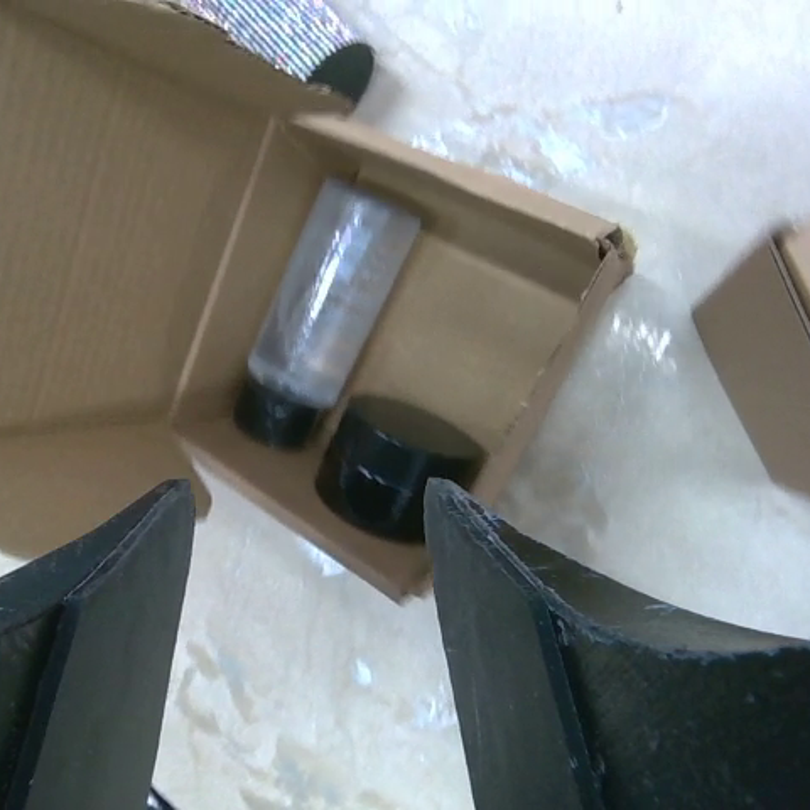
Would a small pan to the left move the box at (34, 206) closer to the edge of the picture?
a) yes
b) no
b

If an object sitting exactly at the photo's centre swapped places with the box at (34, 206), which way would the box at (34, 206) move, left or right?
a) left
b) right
b

